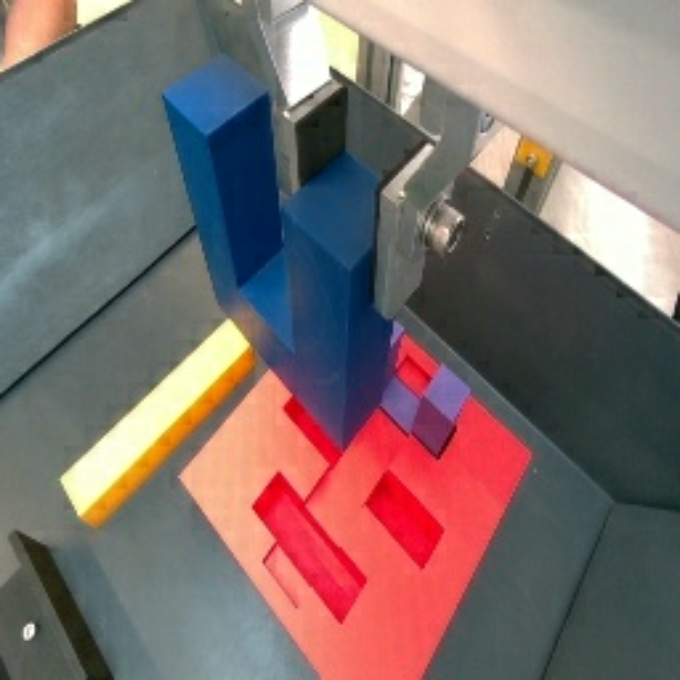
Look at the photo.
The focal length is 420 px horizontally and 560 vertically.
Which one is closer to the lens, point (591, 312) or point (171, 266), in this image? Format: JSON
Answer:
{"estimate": "point (591, 312)"}
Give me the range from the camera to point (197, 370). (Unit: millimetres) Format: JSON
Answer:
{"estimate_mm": 430}
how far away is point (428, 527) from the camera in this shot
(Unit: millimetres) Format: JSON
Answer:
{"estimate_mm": 378}
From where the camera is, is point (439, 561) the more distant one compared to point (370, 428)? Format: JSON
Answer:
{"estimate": false}
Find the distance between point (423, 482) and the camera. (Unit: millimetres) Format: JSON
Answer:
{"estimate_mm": 371}
